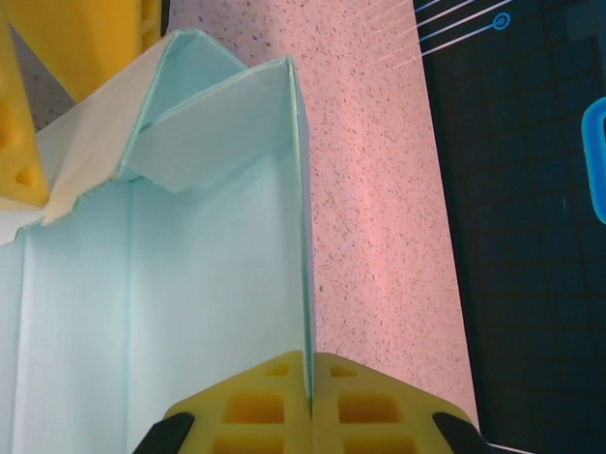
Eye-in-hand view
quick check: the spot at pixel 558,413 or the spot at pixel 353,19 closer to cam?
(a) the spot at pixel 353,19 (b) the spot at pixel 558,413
a
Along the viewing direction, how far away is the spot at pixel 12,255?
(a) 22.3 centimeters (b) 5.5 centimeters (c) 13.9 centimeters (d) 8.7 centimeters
c
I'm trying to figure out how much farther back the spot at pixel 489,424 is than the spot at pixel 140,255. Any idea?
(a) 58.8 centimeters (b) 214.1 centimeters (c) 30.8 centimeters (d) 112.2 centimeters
c
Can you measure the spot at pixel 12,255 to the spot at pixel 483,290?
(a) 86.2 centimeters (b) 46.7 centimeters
b
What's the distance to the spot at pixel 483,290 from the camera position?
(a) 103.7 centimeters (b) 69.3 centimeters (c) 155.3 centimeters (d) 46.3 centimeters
d
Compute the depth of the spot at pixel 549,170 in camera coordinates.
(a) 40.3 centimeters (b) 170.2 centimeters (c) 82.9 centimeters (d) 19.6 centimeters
a
